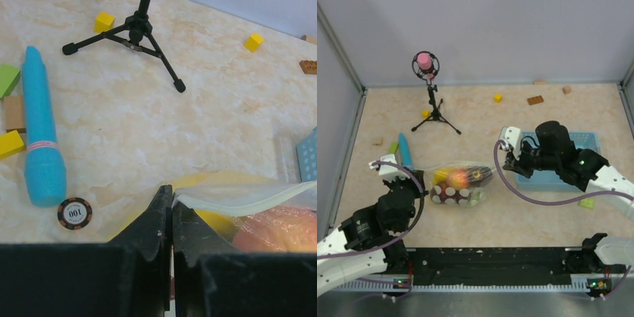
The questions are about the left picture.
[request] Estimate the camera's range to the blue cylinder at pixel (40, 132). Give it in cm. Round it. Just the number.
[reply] 34
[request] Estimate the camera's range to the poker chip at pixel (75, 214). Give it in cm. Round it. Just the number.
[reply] 34
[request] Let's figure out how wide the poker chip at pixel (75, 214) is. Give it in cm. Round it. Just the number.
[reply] 4
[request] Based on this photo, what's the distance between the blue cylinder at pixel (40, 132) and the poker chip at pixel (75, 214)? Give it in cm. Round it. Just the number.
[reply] 11
